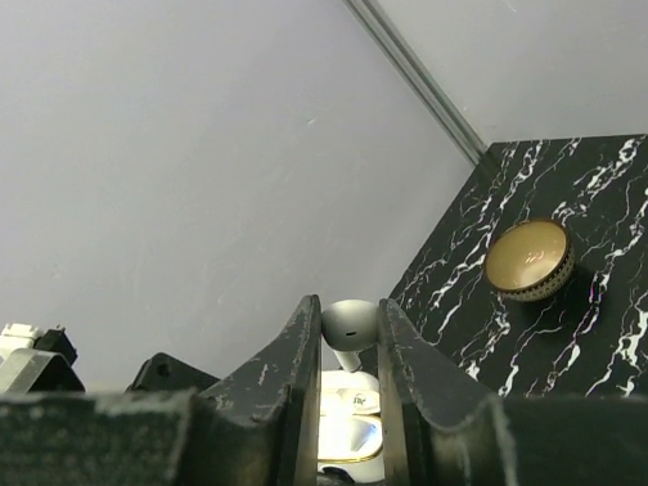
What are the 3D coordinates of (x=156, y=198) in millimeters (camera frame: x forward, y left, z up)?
(693, 225, 60)

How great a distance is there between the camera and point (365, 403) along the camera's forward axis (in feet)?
0.77

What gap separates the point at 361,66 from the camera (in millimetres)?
808

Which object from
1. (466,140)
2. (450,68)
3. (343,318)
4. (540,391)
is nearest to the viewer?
(343,318)

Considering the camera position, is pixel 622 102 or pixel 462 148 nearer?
pixel 622 102

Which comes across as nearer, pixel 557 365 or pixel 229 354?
pixel 557 365

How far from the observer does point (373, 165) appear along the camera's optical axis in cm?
84.2

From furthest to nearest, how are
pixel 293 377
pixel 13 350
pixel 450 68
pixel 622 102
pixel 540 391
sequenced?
pixel 450 68 → pixel 622 102 → pixel 540 391 → pixel 13 350 → pixel 293 377

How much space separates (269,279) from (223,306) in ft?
0.26

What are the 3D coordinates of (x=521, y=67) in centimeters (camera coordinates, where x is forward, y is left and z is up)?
(70.7, -28.5, 25.3)

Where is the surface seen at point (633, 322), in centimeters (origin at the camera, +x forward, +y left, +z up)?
(51.0, -32.8, -8.4)

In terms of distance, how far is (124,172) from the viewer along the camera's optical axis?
672 mm

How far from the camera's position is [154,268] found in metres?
0.70

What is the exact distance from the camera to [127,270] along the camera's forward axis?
2.259ft

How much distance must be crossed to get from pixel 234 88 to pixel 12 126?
0.907ft

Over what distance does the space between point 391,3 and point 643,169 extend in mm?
437

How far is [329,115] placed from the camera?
79.3cm

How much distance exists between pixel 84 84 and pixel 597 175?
68.5 cm

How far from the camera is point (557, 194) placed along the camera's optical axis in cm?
70.7

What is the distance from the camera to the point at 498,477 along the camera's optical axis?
0.03 meters

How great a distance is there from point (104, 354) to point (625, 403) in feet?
2.42

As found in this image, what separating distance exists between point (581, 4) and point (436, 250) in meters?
0.41

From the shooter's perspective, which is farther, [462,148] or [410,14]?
[462,148]
